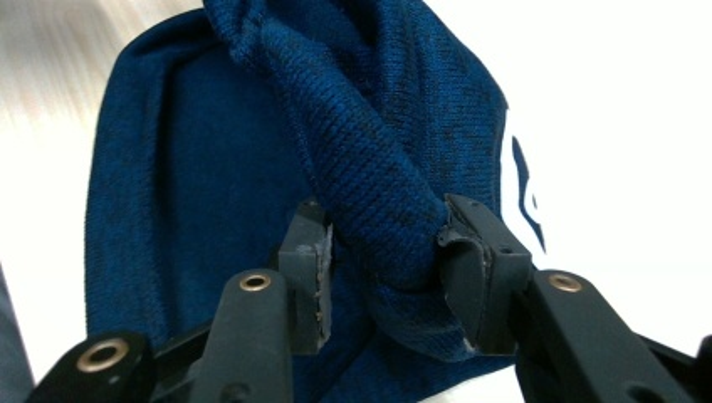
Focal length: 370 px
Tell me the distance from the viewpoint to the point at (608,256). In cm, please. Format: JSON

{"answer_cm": 18.8}

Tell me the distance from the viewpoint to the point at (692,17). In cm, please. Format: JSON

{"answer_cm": 27.8}

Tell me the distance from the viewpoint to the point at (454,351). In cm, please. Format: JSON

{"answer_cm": 10.8}

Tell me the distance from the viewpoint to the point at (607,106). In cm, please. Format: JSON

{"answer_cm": 23.3}

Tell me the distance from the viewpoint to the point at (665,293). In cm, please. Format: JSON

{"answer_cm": 18.2}

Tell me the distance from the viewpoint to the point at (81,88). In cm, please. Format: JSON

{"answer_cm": 20.4}

